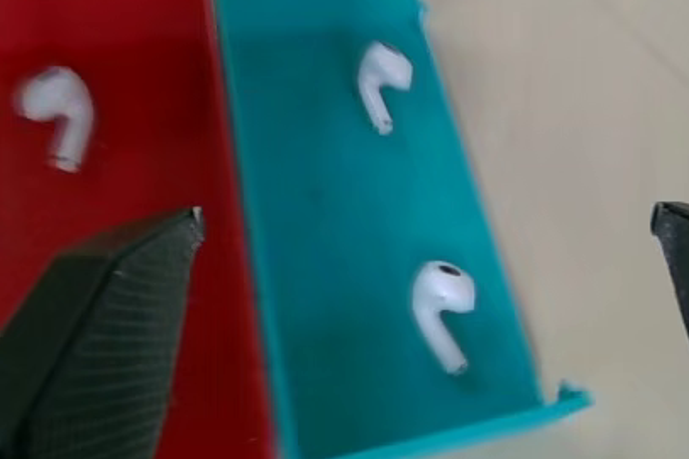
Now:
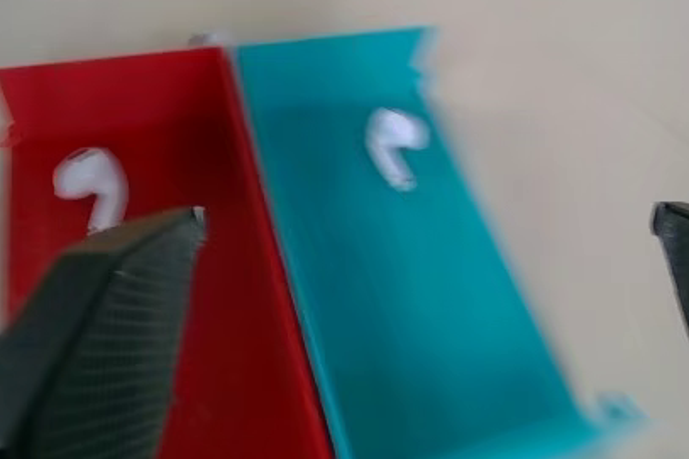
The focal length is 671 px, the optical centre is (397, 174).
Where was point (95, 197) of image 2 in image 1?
[60, 121]
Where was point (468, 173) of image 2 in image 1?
[458, 118]
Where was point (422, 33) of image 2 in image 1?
out of view
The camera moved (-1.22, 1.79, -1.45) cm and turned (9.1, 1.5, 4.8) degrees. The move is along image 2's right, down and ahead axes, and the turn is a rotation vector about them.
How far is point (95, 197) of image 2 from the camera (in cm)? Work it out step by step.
Same point in image 1: (60, 121)
Lens distortion: small
Corrected for the turn = (60, 121) rotated by (-9.1, -1.5, -4.8) degrees = (38, 257)
Disparity in y = 257 − 197 = 60 px
Pixels from centre = 257 − 174 = 83 px
Depth = (focal length × move down − pixels from centre × move ahead) / disparity = (671 × 1.79 − 83 × (-1.45)) / 60 = (1201.09 − (-120.35)) / 60 = 1321.44 / 60 = 22.0 cm
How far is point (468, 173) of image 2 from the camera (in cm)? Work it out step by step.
Same point in image 1: (458, 118)
Lens distortion: small
Corrected for the turn = (458, 118) rotated by (-9.1, -1.5, -4.8) degrees = (440, 221)
Disparity in y = 221 − 173 = 48 px
Pixels from centre = 221 − 174 = 47 px
Depth = (focal length × move down − pixels from centre × move ahead) / disparity = (671 × 1.79 − 47 × (-1.45)) / 48 = (1201.09 − (-68.15)) / 48 = 1269.24 / 48 = 26.4 cm
